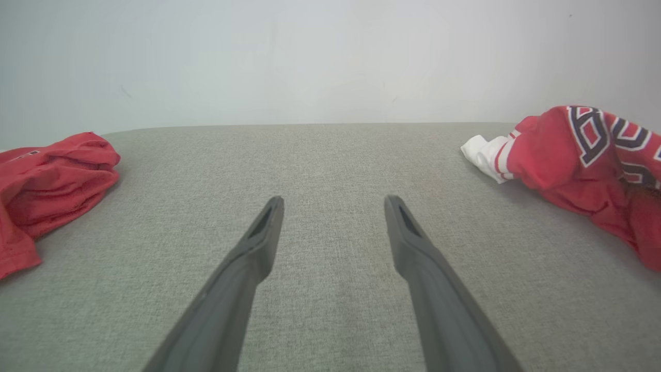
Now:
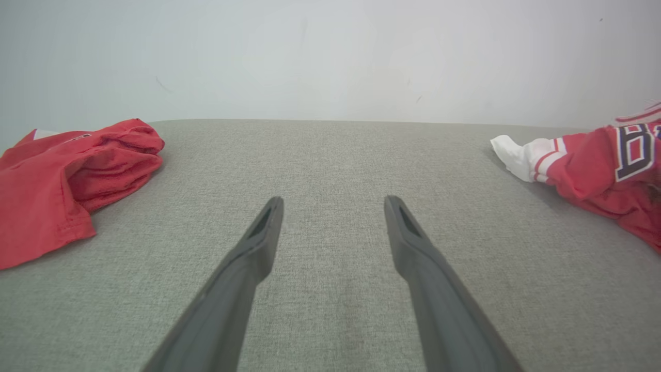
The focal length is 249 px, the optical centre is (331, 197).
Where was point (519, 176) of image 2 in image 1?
[492, 176]
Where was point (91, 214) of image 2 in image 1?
[36, 240]
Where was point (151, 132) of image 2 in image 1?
[105, 146]
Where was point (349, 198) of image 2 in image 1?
[318, 208]
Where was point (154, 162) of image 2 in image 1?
[107, 179]
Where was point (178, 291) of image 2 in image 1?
[128, 324]
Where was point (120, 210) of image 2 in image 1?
[69, 233]
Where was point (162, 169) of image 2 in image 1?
[118, 185]
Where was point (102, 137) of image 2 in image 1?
[47, 155]
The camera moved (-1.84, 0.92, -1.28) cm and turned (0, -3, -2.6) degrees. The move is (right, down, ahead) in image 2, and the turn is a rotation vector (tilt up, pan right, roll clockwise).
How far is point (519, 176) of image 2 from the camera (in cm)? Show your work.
Same point in image 1: (492, 176)
Lens distortion: small
With the camera's turn undone = (492, 176) rotated by (0, 3, 2.6) degrees = (512, 183)
Parallax in x = 512 − 519 = -7 px, too small to triangulate
Estimated depth ≈ 28.8 cm
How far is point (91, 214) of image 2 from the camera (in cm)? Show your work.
Same point in image 1: (36, 240)
Lens distortion: too large to triangulate
Estimated depth ≈ 22.7 cm
